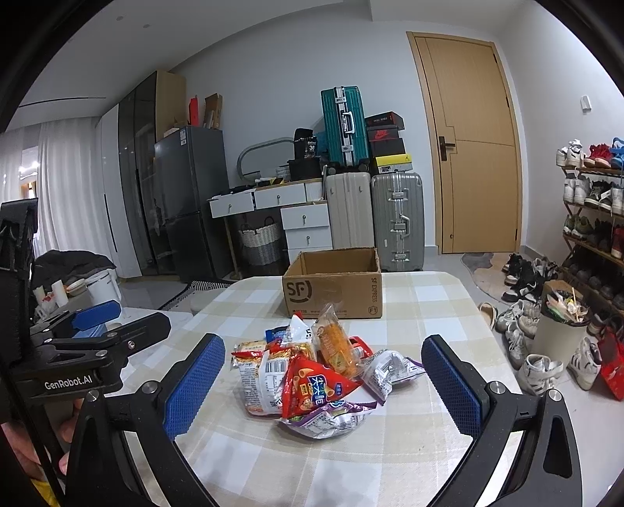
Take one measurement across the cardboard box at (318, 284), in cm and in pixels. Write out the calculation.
Real span ≈ 22.1 cm
Opposite edges: (283, 286), (382, 282)
Span in the image = √((382 - 283)² + (286 - 282)²) = 99 px
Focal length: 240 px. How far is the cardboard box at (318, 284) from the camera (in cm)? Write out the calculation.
Depth = focal length · real span / span in the image = 240 · 22.1 / 99 = 53.6 cm
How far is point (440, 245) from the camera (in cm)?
228.2
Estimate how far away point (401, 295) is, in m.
0.605
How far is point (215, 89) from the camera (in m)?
2.061
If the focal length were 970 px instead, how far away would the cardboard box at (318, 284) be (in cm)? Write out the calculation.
Depth = focal length · real span / span in the image = 970 · 22.1 / 99 = 216.5 cm
